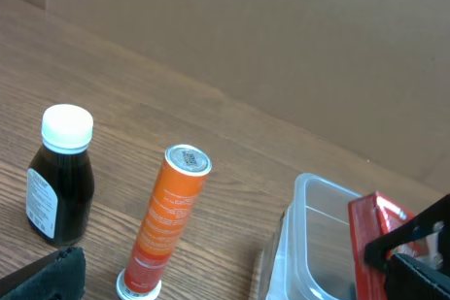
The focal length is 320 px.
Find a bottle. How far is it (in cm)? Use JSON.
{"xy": [61, 183], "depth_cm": 21.5}
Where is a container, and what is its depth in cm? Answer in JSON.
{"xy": [307, 290], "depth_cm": 19.9}
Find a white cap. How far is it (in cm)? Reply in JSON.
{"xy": [68, 119], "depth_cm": 20.5}
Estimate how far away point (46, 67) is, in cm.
44.6
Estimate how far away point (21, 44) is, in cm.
47.2
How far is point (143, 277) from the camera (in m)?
0.218
